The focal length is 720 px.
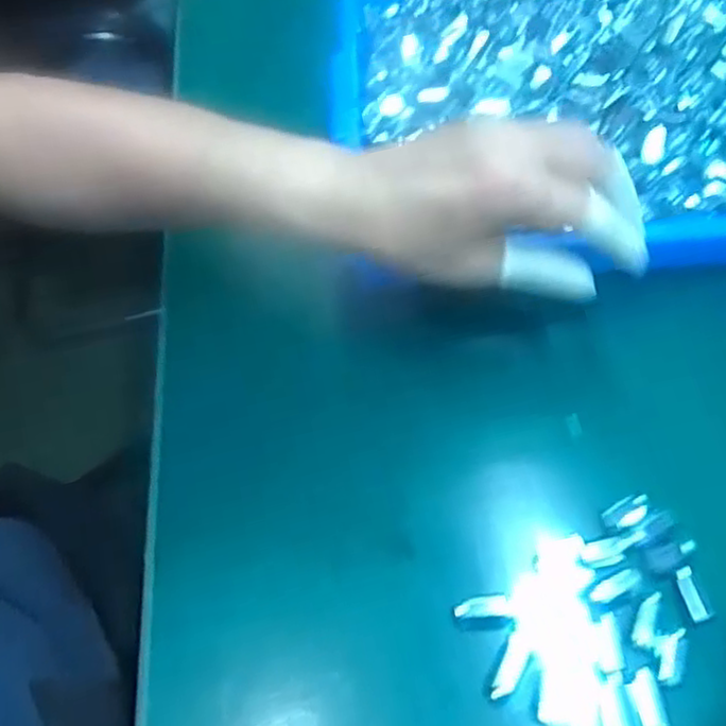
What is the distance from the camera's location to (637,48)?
0.395m

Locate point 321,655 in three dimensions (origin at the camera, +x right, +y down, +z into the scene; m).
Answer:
(-0.018, 0.127, 0.366)

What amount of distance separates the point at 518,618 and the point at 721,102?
0.981ft

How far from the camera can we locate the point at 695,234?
15.35 inches

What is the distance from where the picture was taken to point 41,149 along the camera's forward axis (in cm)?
34.6

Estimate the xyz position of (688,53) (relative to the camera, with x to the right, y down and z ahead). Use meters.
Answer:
(0.194, -0.184, 0.394)

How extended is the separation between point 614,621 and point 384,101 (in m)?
0.308

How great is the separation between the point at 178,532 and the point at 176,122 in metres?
0.205

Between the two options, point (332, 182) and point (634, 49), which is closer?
point (332, 182)

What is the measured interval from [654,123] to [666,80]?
0.093 ft

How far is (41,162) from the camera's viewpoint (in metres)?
0.347

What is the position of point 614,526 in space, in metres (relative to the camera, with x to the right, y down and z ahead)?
(0.119, 0.073, 0.361)

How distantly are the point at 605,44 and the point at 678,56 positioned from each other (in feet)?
0.142

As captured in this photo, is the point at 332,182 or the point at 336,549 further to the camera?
the point at 336,549

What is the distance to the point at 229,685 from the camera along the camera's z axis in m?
0.366

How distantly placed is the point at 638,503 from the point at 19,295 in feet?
3.973

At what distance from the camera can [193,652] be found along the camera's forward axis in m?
0.373

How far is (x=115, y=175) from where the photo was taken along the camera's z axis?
1.135 ft

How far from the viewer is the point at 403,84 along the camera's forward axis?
0.442 meters

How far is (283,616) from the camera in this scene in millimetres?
375

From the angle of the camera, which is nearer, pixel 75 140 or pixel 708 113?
pixel 75 140
